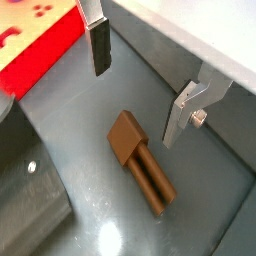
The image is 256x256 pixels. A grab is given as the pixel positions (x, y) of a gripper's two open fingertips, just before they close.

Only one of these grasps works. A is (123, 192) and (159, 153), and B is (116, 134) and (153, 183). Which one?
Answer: A

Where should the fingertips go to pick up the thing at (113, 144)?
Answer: [[108, 170], [156, 145]]

